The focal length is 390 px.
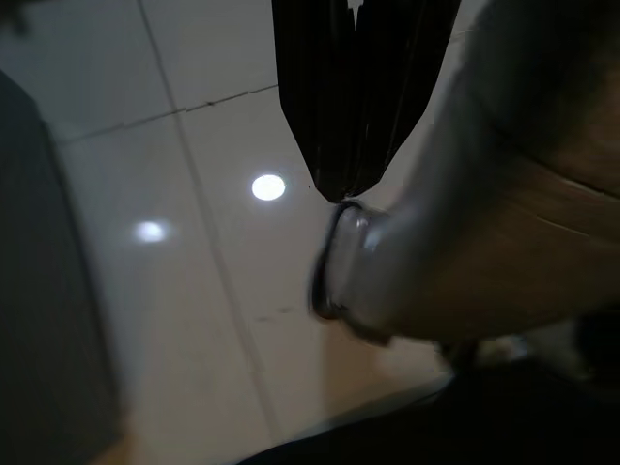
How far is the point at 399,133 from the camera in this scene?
82 millimetres

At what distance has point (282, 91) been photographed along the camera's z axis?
0.076 meters

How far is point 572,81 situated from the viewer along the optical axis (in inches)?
2.37

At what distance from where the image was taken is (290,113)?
8.0cm

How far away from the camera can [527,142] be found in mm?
69

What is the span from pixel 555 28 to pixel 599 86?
11 mm

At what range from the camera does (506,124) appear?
0.070 m

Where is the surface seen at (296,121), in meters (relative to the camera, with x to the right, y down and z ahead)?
(-0.003, -0.022, 0.081)

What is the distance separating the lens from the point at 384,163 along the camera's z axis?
89 mm

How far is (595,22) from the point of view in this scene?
54 millimetres

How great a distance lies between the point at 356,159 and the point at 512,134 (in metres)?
0.031

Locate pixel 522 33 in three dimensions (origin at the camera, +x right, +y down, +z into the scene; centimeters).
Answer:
(3.5, -3.2, 6.4)

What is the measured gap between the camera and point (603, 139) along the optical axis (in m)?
0.061

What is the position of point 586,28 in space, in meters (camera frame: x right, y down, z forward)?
(0.038, -0.027, 0.054)
